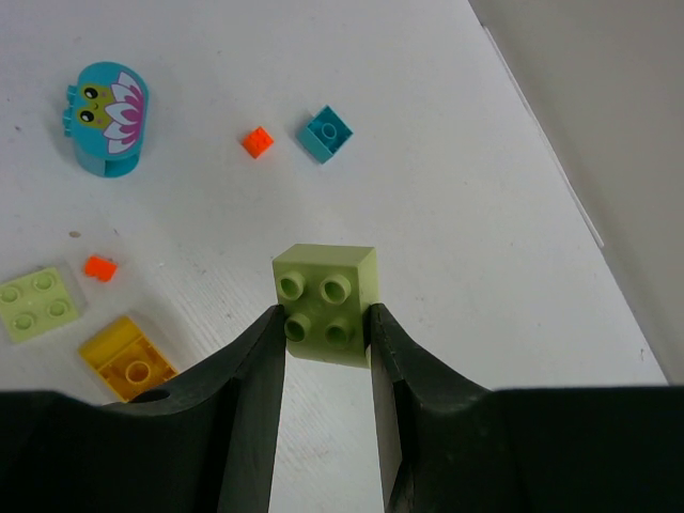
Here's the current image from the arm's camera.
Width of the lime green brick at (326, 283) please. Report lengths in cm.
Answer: That'd be about 3.0 centimeters.
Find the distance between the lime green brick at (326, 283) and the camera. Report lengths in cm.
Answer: The camera is 13.5 centimeters from the lime green brick at (326, 283).
